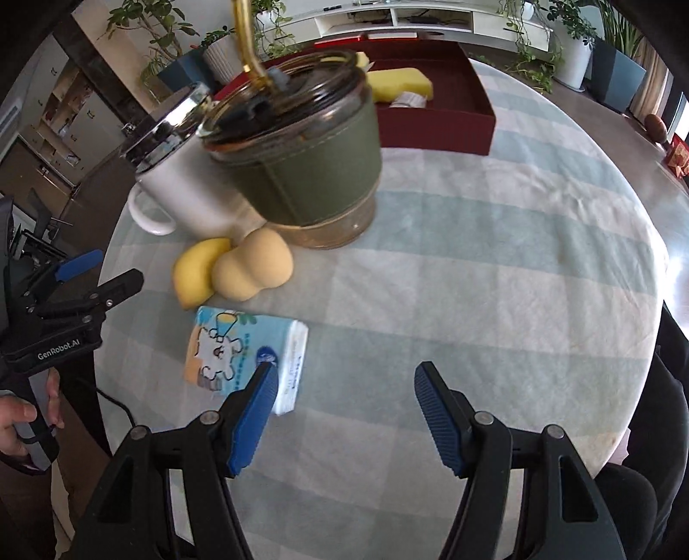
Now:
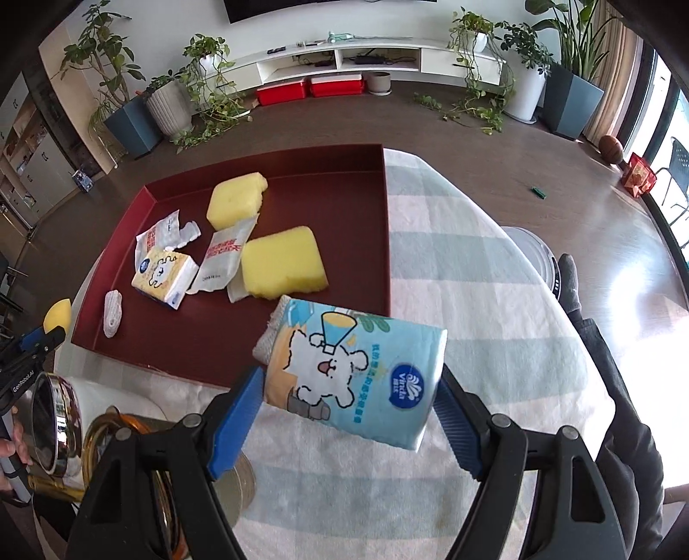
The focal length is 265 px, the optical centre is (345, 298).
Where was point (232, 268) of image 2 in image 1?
hidden
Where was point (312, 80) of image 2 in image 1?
[369, 35]
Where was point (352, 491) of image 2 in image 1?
[477, 211]
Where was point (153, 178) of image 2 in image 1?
hidden
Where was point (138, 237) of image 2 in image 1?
hidden
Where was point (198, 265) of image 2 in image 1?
hidden
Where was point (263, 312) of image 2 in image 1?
hidden
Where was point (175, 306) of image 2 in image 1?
hidden
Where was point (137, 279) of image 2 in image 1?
hidden
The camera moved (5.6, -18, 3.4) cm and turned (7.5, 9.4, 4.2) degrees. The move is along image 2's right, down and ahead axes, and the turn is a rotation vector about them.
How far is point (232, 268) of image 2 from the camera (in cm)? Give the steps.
Match in image 1: hidden, so can't triangulate
Depth ≈ 22.7 cm
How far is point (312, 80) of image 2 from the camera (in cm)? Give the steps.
Match in image 1: (369, 35)
Lens distortion: too large to triangulate
Depth ≈ 126.8 cm
